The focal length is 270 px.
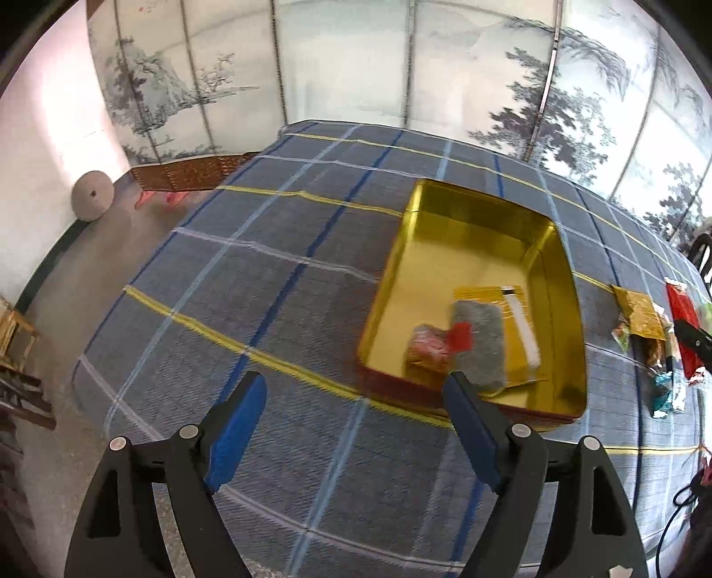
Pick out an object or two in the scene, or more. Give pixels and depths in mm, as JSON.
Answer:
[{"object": "grey speckled packet", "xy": [483, 338], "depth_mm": 155}, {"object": "small pinkish wrapped snack", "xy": [427, 351], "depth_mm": 180}, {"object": "white strip", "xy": [521, 320], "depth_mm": 202}, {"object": "gold tin", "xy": [574, 329], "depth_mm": 178}]

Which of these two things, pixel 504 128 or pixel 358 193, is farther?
pixel 504 128

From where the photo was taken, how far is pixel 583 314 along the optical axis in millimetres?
231

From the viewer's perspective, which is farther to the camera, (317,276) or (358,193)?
(358,193)

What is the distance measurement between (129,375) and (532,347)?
0.363 meters

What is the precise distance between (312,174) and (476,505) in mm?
440

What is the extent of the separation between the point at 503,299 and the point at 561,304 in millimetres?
69

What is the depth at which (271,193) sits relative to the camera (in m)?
0.352

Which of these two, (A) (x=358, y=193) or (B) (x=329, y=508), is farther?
(A) (x=358, y=193)

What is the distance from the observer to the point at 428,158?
1.379ft

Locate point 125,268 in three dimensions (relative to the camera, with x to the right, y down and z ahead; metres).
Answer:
(-1.350, -0.200, 1.185)

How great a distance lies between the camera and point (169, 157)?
1215 mm

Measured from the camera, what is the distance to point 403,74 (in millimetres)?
717

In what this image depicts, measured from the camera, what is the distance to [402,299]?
24.4 centimetres

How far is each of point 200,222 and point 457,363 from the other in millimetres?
351

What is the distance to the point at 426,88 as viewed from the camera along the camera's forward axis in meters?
0.737

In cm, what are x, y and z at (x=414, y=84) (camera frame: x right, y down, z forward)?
(21.5, -78.3, 74.0)

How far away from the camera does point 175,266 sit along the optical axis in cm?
27.3
